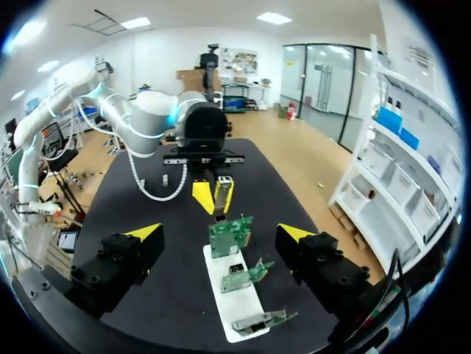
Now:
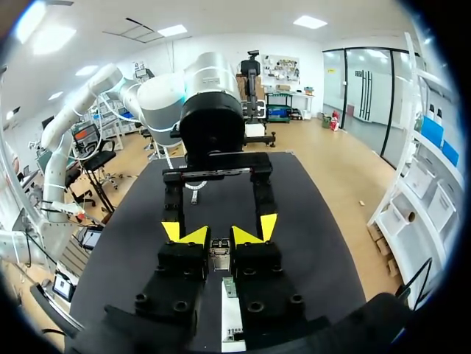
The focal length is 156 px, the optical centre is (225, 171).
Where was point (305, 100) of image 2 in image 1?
[261, 91]
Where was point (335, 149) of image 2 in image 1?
[292, 137]
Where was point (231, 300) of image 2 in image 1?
[215, 263]
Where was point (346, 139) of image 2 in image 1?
[303, 128]
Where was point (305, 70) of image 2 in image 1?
[263, 63]
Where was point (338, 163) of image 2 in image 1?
[294, 149]
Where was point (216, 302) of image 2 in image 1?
[203, 268]
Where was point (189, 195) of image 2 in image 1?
[160, 180]
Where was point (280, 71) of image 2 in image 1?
[238, 63]
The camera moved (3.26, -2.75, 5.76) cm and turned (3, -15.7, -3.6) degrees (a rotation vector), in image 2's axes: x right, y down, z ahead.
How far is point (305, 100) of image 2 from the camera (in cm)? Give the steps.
In image 1: (261, 91)
Lens distortion: too large to triangulate
Depth by eye ≈ 354.8 cm
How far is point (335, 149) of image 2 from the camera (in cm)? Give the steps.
In image 1: (292, 137)
Lens distortion: too large to triangulate
Depth by eye ≈ 218.9 cm
